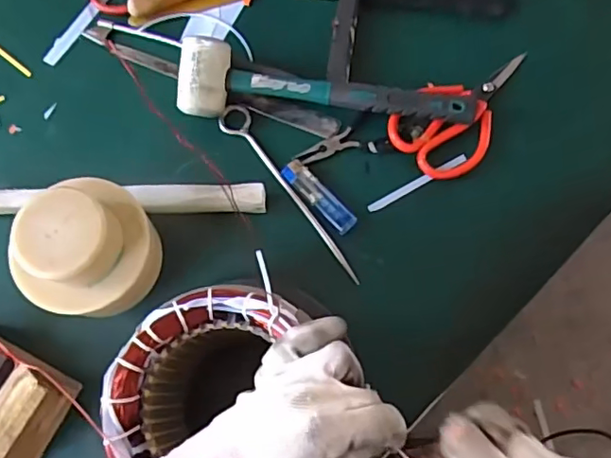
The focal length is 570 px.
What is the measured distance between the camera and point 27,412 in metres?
0.450

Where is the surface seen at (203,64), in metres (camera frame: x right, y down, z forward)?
(-0.096, -0.154, 0.535)

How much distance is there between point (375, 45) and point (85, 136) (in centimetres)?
32.1

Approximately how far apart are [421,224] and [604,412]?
893 mm

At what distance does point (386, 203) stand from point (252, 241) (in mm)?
134

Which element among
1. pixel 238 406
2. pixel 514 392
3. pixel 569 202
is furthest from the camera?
pixel 514 392

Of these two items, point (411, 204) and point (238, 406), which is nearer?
point (238, 406)

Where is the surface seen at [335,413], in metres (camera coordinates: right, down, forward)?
(0.016, 0.100, 0.308)

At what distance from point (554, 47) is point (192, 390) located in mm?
478

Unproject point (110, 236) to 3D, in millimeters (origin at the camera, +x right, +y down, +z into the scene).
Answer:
(-157, 6, 457)

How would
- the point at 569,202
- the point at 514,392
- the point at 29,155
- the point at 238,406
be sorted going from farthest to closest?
1. the point at 514,392
2. the point at 29,155
3. the point at 569,202
4. the point at 238,406

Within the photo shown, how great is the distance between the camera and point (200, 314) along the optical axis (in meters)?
0.371

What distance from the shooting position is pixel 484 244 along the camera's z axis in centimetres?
54.4

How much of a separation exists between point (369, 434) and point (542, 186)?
13.04 inches

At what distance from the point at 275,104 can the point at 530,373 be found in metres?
0.912

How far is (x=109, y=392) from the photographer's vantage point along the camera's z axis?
348mm

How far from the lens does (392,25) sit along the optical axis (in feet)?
2.014

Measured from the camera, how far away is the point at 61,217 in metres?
0.431

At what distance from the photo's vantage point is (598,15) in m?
0.562

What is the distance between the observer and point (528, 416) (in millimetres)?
1196

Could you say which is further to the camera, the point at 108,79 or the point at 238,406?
the point at 108,79

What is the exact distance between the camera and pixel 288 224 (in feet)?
1.788

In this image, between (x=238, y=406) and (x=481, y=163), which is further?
(x=481, y=163)
